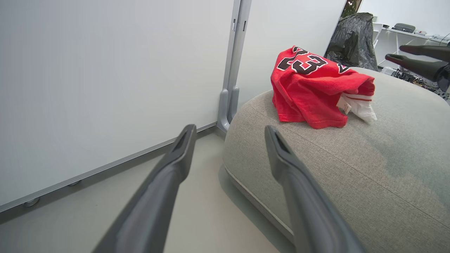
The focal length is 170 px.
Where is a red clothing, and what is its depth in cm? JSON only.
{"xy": [311, 80], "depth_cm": 32.1}
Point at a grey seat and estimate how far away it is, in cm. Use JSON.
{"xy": [377, 162], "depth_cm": 29.3}
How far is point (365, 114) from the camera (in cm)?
36.7
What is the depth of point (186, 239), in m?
0.449
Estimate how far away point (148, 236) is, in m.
0.052
